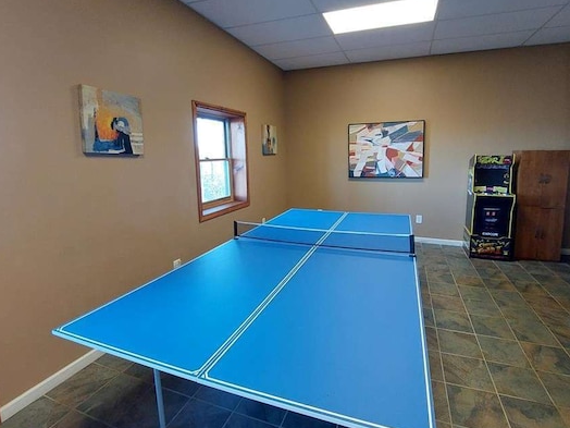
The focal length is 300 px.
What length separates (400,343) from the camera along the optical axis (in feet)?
3.63

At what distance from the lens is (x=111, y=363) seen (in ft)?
7.27

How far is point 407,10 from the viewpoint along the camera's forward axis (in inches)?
105

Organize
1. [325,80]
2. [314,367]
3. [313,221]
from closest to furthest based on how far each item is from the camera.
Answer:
[314,367] → [313,221] → [325,80]

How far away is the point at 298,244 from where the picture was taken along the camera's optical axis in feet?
7.63

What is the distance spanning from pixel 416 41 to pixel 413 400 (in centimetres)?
382

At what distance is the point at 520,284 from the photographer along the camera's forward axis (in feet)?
9.65

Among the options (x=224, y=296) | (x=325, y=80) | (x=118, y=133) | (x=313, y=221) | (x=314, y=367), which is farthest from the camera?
(x=325, y=80)

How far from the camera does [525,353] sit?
1.98m

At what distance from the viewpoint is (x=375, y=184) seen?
4.49 metres

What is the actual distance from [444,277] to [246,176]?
2.66 meters

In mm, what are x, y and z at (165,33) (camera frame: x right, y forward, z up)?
(-1001, 2510, 1541)

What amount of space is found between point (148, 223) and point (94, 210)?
1.54 ft

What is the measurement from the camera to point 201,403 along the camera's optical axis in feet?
5.94

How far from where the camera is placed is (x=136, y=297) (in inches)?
61.5

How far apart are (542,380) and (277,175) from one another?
12.5ft

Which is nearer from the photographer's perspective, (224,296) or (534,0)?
(224,296)

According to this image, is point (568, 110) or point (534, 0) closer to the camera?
point (534, 0)

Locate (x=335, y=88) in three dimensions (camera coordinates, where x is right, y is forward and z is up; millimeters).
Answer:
(797, 4422, 1952)

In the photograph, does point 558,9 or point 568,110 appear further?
point 568,110

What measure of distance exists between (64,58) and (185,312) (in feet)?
5.59

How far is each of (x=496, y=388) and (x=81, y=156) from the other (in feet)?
9.66

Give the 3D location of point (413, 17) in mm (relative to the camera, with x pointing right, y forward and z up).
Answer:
(1313, 2781, 1993)
